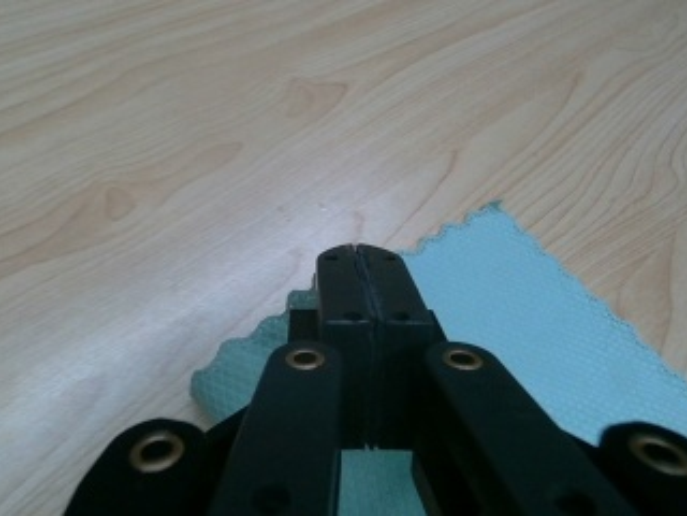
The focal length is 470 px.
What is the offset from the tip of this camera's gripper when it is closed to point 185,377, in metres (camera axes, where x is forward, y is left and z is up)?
(0.040, 0.055, -0.033)

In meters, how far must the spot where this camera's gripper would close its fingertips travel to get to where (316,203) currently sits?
0.091

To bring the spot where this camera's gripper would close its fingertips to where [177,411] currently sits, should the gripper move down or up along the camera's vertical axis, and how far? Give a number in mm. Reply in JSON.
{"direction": "down", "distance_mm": 43}

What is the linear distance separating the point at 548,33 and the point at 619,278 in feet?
0.550

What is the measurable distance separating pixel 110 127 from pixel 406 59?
0.515 ft

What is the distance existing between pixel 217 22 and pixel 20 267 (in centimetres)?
15.7

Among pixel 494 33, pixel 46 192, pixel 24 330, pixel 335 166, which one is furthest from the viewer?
pixel 494 33

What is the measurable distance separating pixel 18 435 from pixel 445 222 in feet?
0.580

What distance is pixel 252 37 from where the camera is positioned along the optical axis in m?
0.238

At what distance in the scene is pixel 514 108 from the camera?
0.255 m

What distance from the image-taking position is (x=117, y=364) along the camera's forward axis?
0.151m

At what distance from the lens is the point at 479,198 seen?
220 mm

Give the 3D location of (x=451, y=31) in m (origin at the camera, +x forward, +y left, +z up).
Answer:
(0.276, -0.063, 0.132)

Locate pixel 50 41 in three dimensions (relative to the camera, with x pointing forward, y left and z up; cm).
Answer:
(20.8, 13.8, 10.1)

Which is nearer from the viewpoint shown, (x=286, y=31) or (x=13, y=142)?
(x=13, y=142)

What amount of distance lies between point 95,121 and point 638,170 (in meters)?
0.268

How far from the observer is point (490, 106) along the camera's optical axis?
252 millimetres

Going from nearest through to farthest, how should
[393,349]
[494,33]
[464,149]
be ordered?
[393,349], [464,149], [494,33]

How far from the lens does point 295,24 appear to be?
0.820 feet

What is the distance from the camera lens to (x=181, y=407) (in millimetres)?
149

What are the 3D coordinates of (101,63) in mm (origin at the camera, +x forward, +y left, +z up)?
(209, 113, 91)

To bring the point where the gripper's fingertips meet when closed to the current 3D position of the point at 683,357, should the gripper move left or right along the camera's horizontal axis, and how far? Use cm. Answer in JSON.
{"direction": "right", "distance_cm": 14.0}

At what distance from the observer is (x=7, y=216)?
6.51 inches

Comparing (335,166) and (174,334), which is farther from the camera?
(335,166)

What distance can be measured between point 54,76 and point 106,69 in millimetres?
22

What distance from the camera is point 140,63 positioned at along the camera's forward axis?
21.4cm

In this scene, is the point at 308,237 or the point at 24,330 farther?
the point at 308,237
